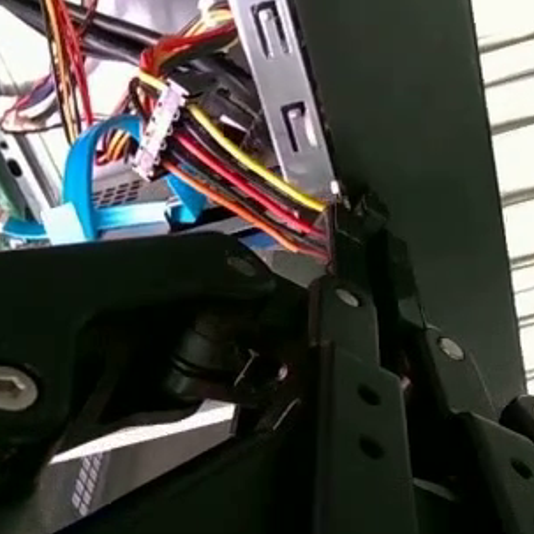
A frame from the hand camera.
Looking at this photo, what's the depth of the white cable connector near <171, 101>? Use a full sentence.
From the lens, the white cable connector near <171, 101> is about 15.1 centimeters away.

